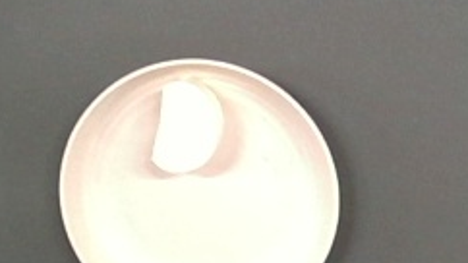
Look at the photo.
Tell me how wide the bun at 186,128 is.
=> approximately 4.2 cm
How long is the bun at 186,128, measured along its longest visible side?
=> approximately 6.3 cm
Using depth, how far is the bun at 186,128 from the plate at 234,252?
=> approximately 11.1 cm
